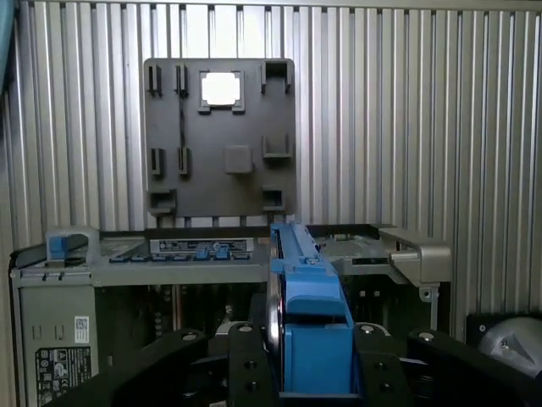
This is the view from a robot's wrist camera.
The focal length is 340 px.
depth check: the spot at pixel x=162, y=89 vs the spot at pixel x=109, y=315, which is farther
spot at pixel x=162, y=89

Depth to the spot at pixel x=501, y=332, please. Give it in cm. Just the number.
50.2

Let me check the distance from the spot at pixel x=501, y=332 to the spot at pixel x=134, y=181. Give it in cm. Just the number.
58.7

